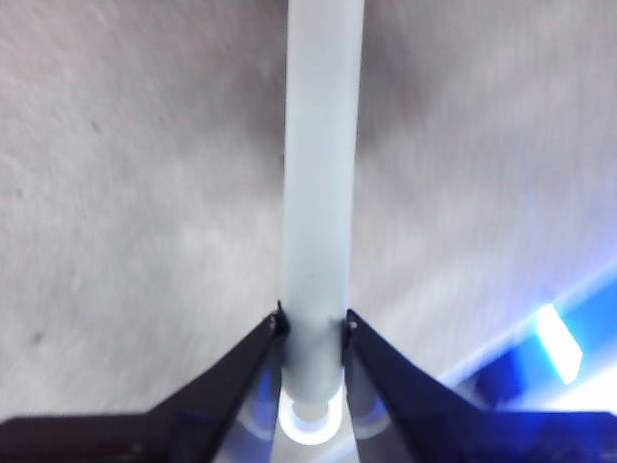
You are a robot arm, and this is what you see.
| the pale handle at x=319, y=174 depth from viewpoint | 110 mm |
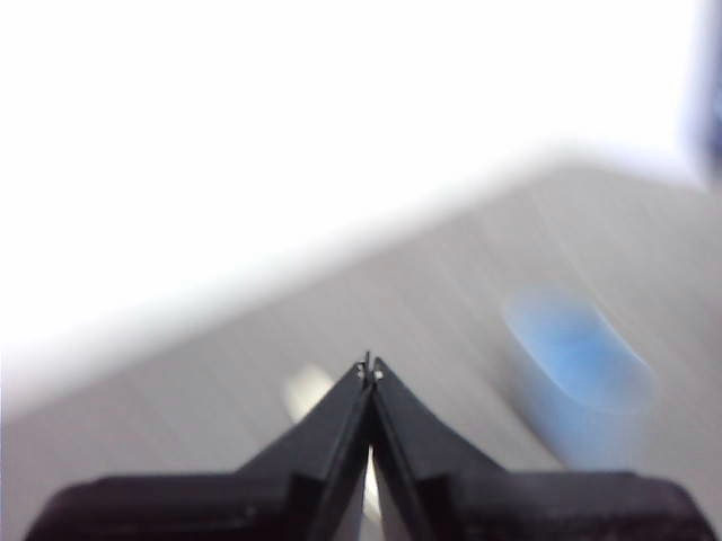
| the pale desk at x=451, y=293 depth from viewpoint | 715 mm |
